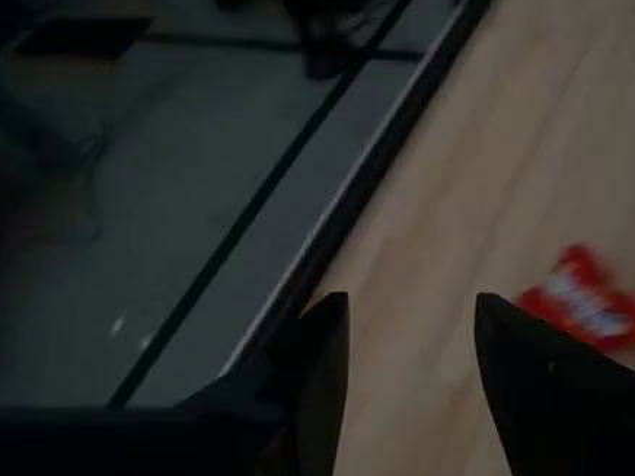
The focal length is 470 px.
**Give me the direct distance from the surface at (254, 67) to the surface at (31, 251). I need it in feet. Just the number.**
4.4

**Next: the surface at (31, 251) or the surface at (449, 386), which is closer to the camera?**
surface at (449, 386)

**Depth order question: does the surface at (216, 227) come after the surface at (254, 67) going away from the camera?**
No

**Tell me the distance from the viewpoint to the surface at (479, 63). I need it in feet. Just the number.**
1.6

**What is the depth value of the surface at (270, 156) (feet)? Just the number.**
6.5

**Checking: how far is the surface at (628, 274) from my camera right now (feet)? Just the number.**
1.0

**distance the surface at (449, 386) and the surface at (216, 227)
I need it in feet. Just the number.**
5.3

